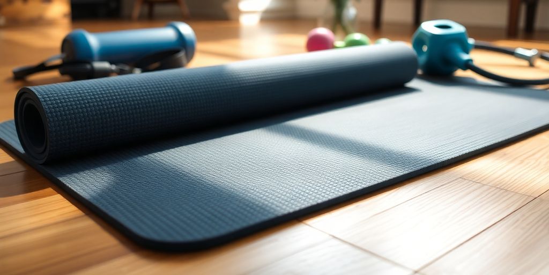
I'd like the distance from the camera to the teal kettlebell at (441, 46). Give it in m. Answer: 1.62
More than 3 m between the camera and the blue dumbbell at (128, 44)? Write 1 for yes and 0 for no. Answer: 0
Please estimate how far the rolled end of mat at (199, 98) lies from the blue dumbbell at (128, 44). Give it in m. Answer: 0.54
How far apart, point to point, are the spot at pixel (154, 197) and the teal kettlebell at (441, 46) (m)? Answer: 0.78
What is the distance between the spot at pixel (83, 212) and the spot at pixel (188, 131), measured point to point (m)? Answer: 0.27
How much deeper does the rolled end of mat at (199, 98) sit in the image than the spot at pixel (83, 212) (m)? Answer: 0.23
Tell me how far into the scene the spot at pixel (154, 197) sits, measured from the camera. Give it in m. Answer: 1.02
